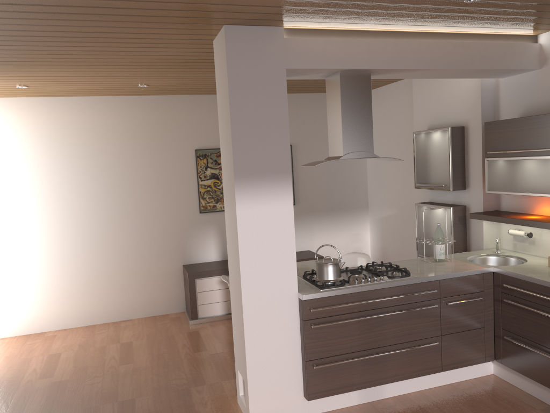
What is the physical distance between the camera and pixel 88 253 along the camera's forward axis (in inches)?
223

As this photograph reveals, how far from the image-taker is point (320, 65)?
3.25m

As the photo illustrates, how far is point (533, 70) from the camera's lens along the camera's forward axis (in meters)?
3.83

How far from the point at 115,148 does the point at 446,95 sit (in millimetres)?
3736

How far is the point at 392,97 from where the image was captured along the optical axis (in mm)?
5889

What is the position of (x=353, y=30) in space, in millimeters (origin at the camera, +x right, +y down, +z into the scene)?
(550, -1226, 3331)

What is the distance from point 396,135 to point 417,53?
249 cm

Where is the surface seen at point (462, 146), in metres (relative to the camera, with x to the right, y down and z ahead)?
(1.77, -0.56, 4.49)

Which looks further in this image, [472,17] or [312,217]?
[312,217]

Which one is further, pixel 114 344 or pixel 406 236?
pixel 406 236

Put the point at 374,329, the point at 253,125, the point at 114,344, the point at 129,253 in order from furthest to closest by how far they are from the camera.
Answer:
the point at 129,253
the point at 114,344
the point at 374,329
the point at 253,125

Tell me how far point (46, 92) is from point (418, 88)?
4.00m

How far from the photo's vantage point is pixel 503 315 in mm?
3646

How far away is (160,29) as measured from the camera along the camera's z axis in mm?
3042

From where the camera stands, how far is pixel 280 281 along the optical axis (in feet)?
10.7

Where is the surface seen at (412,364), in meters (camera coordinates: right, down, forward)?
(1.03, 1.17, 3.55)

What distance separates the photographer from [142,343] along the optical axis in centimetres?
502

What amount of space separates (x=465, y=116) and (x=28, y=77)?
13.2 feet

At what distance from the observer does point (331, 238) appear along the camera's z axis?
6581 mm

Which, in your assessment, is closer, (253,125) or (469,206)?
(253,125)

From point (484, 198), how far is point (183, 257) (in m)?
3.55

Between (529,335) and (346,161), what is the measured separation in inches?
142

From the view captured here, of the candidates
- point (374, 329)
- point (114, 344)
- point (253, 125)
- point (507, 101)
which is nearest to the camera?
point (253, 125)
